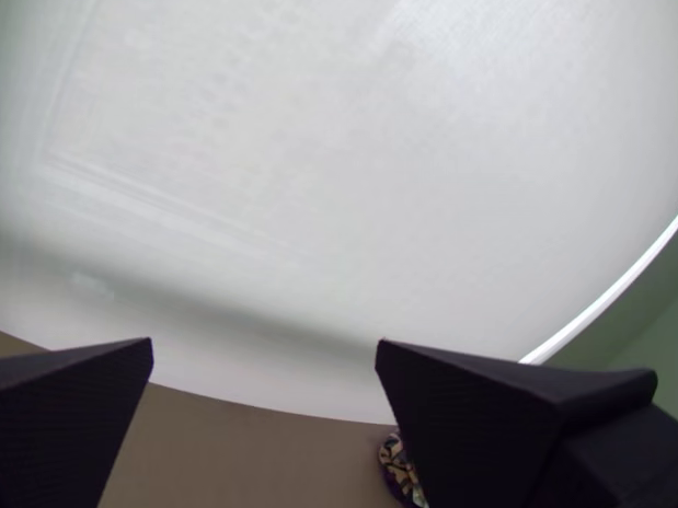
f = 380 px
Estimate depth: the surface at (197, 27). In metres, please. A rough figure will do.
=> approx. 0.27 metres
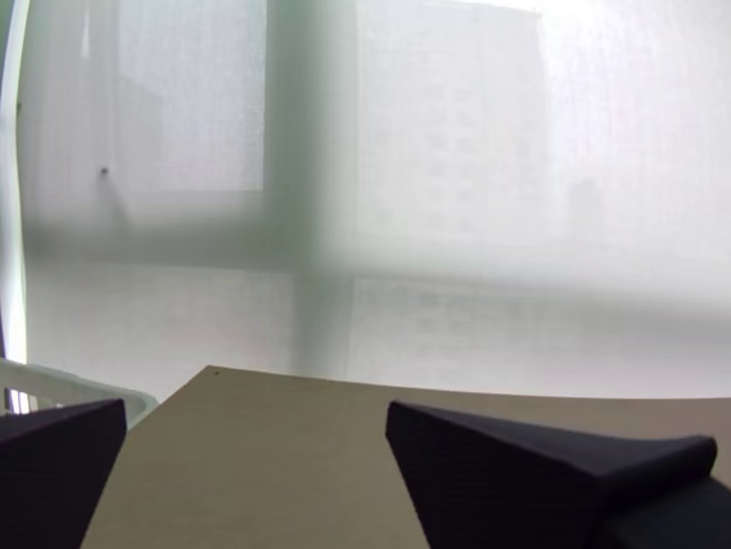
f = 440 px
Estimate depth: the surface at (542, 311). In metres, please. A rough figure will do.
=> approx. 0.62 metres
